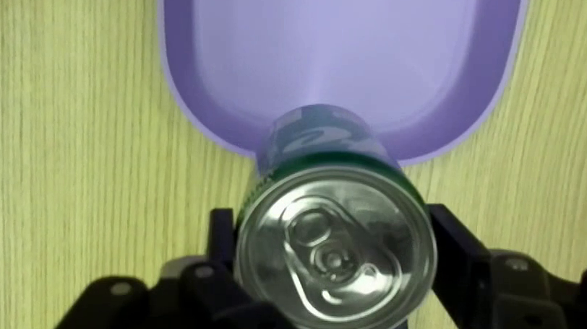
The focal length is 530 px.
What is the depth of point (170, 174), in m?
0.317
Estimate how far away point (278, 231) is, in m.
0.146
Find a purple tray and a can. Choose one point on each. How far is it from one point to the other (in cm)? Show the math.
Purple tray: at (353, 16), depth ≈ 29.4 cm
Can: at (337, 255), depth ≈ 14.6 cm
Difference across the image ≈ 11.8 cm
Depth difference = 29.4 - 14.6 = 14.8 cm
Total distance = √(difference across the image² + depth difference²) = √(11.8² + 14.8²) = 18.9 cm
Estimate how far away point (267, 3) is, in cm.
29.3
